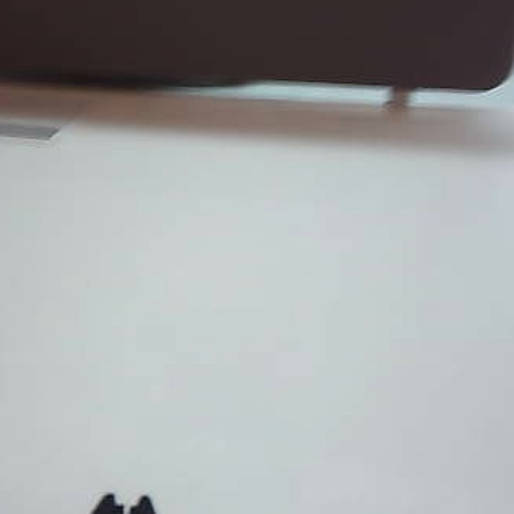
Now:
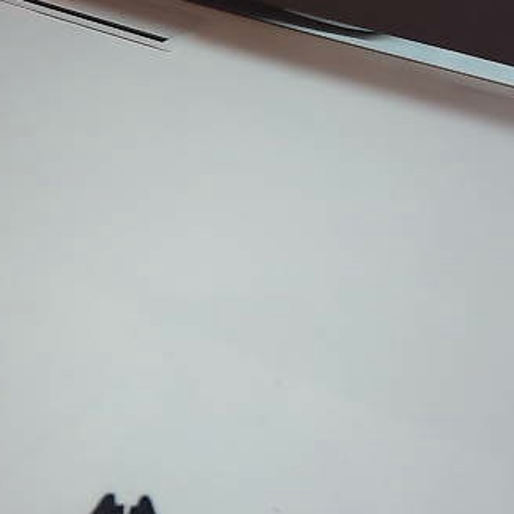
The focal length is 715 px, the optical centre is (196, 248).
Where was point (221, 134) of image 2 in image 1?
[120, 216]
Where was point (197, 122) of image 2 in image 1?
[96, 209]
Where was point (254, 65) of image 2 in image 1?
[141, 139]
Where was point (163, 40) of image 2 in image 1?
[53, 132]
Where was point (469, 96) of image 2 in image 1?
[339, 124]
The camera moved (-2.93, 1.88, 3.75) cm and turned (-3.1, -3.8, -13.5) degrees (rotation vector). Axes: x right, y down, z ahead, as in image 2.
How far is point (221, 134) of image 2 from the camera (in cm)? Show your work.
Match in image 1: (120, 216)
Lens distortion: small
Without the rotation = (120, 216) rotated by (3.1, 3.8, 13.5) degrees = (181, 166)
Disparity in x = 181 - 221 = -40 px
Pixels from centre = 181 - 196 = -15 px
Depth = (focal length * move right - pixels from centre * move ahead) / disparity = (715 * (-2.93) - (-15) * 3.75) / (-40) = (-2094.95 - (-56.25)) / (-40) = -2038.7 / (-40) = 51.0 cm
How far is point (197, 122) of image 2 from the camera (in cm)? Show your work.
Match in image 1: (96, 209)
Lens distortion: small
Without the rotation = (96, 209) rotated by (3.1, 3.8, 13.5) degrees = (160, 154)
Disparity in x = 160 - 197 = -37 px
Pixels from centre = 160 - 196 = -36 px
Depth = (focal length * move right - pixels from centre * move ahead) / disparity = (715 * (-2.93) - (-36) * 3.75) / (-37) = (-2094.95 - (-135)) / (-37) = -1959.95 / (-37) = 53.0 cm
